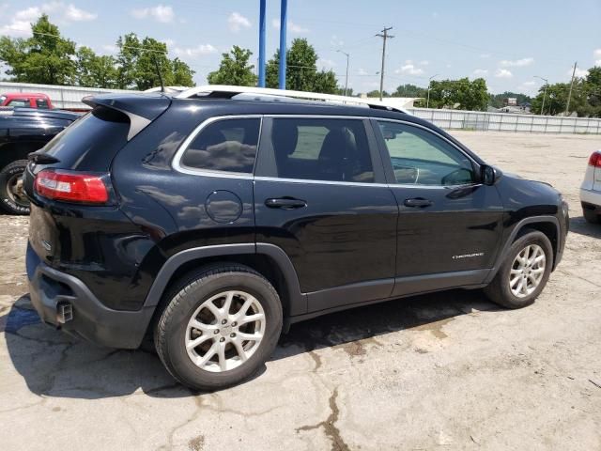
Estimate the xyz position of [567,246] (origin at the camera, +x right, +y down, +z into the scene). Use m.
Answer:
(3.58, 0.28, 6.66)

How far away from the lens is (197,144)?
2867 millimetres

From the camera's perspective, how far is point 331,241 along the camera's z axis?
322 centimetres

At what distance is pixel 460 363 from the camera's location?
3.50 meters

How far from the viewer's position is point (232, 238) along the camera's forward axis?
2.86m

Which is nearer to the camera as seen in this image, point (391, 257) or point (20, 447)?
point (20, 447)

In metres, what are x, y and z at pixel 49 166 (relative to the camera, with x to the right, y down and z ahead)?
(-1.43, -0.33, 2.83)

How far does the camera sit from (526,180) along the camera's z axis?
4371mm

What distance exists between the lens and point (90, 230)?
103 inches

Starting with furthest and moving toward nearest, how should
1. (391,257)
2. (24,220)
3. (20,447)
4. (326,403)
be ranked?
(24,220), (391,257), (326,403), (20,447)

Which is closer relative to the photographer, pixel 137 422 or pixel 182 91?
pixel 137 422

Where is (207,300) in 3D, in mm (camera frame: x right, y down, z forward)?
(-536, 429, 2855)

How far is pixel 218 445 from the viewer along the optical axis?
2.54 meters

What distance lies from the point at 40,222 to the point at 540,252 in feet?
13.1

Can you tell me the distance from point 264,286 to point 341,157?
3.40ft

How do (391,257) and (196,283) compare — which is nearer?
(196,283)

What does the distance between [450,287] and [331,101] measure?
5.70 feet

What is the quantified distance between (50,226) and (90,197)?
13.5 inches

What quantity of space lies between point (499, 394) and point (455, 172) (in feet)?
5.50

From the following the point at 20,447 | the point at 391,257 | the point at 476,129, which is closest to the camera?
the point at 20,447

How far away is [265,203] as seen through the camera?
2.95 m

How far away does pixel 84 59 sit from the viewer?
48844 millimetres

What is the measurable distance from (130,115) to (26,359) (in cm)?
179
